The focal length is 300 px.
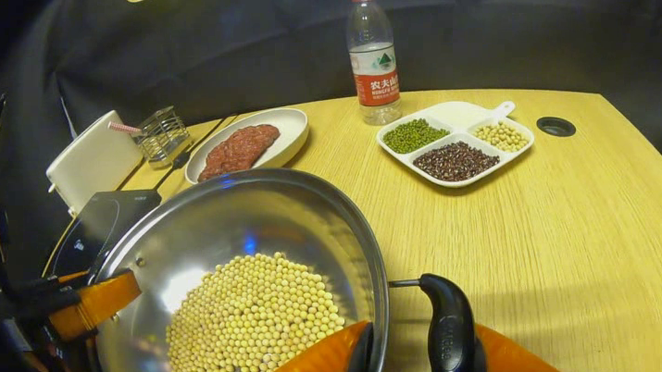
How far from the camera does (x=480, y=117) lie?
13.24 inches

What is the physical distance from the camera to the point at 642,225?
153mm

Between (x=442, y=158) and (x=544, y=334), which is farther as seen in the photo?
(x=442, y=158)

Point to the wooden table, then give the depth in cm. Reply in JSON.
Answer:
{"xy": [603, 235], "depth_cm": 16.7}

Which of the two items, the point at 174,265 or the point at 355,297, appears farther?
the point at 174,265

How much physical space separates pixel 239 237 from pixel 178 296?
99 millimetres

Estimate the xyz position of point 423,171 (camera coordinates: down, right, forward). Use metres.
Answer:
(-0.017, 0.093, 0.289)

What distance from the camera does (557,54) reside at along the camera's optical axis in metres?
0.344

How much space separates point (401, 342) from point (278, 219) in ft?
0.495

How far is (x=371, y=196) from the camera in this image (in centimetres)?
30.4

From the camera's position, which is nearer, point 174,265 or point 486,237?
point 486,237

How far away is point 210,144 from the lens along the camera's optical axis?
1.612ft

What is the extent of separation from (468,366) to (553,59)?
528mm

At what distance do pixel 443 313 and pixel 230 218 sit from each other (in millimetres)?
218

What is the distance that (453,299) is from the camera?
4.70 inches

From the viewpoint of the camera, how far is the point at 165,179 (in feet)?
1.581

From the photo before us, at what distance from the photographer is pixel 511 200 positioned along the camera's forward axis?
23.7 cm

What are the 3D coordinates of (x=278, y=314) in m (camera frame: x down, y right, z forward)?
(0.111, -0.047, 0.213)
